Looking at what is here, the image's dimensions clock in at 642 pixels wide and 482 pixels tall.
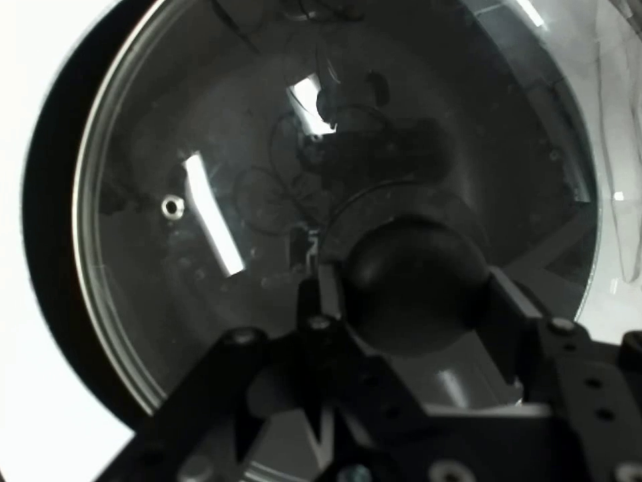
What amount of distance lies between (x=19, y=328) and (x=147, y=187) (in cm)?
20.4

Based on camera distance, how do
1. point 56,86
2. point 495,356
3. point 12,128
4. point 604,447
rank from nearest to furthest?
point 604,447 → point 495,356 → point 56,86 → point 12,128

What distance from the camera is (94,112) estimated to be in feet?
0.707

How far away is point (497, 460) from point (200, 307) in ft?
0.541

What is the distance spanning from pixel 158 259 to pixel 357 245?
10.8cm

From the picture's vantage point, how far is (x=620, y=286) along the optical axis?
33.7 centimetres

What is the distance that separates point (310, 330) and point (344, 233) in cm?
5.3

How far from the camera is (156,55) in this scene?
0.216 meters

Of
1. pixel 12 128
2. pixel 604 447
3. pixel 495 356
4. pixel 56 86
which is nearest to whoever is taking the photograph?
pixel 604 447

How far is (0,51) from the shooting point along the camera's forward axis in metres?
0.301

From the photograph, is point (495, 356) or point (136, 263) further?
point (136, 263)

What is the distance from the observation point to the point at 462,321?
0.160 metres

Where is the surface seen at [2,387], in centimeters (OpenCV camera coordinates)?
(-23.6, 10.9, 36.1)

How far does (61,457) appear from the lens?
1.236 feet

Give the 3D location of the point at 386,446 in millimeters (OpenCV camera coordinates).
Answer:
(11, 33, 79)

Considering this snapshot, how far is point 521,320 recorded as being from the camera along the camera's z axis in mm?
135

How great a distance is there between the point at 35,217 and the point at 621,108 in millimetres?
323

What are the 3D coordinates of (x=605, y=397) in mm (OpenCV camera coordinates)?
(54, 30, 93)

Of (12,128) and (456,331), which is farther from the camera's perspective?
(12,128)

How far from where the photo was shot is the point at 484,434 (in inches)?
3.60

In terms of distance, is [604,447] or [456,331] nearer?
[604,447]

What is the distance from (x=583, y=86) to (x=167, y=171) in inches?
9.51

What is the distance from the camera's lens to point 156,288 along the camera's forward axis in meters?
0.228
